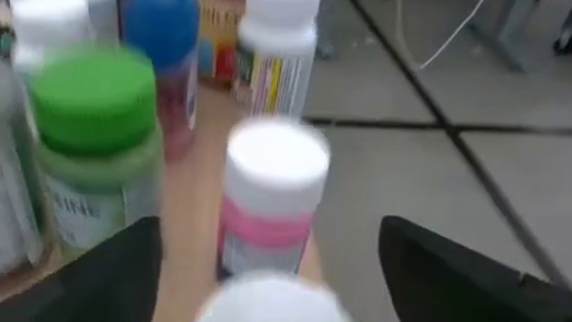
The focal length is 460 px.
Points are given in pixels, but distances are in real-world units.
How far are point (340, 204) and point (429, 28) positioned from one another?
6.116 ft

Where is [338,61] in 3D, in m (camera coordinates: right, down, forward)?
(0.275, -0.548, 2.549)

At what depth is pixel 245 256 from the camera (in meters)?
0.170

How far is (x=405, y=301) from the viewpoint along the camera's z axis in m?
0.097

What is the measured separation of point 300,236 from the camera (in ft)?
0.546

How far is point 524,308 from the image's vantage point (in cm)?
6.7

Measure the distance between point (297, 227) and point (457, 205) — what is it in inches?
67.90

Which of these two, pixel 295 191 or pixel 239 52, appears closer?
pixel 295 191

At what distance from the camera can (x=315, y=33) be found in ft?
0.928

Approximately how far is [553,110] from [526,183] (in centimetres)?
73.1

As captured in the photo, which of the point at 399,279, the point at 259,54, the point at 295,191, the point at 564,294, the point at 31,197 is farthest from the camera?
the point at 259,54

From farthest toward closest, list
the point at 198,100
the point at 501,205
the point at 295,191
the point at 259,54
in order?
the point at 501,205 → the point at 198,100 → the point at 259,54 → the point at 295,191

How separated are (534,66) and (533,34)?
0.530 meters

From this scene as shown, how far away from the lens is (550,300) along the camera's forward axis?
7.1cm

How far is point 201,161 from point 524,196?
1.877 meters

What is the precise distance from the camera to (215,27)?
0.302 m

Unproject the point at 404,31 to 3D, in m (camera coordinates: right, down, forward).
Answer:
(0.734, -0.821, 2.994)

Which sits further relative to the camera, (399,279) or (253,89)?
(253,89)

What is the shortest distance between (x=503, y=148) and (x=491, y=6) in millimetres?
1780

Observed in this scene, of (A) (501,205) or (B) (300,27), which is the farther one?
(A) (501,205)

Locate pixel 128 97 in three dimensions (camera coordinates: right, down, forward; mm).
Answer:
(-53, -21, 147)

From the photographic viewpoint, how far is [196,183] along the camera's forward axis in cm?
24.9

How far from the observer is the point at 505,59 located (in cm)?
284.8
